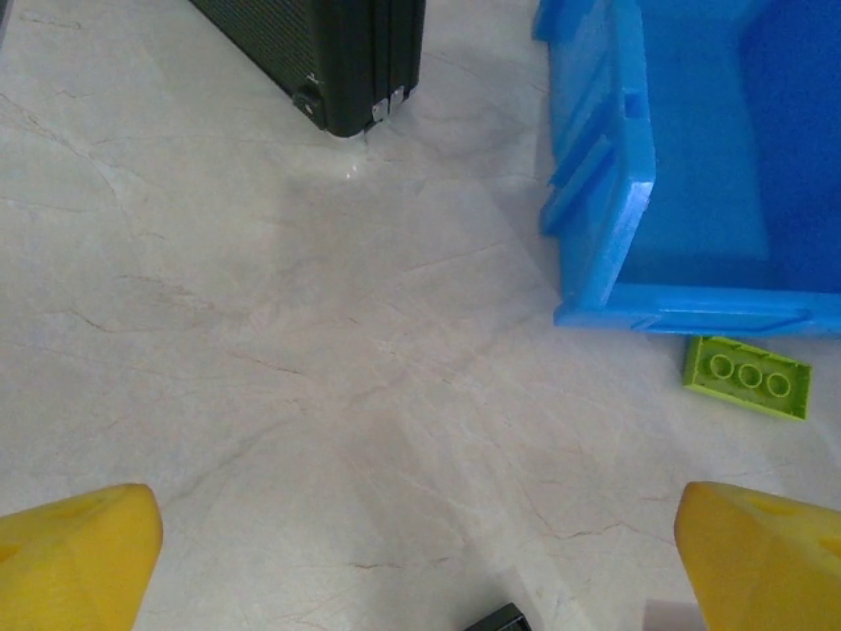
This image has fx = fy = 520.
The lateral offset of the green lego at column 740, row 373 from the gripper fingertips is 0.178 meters right.
The camera sees the green lego at column 740, row 373 at a depth of 0.279 meters.
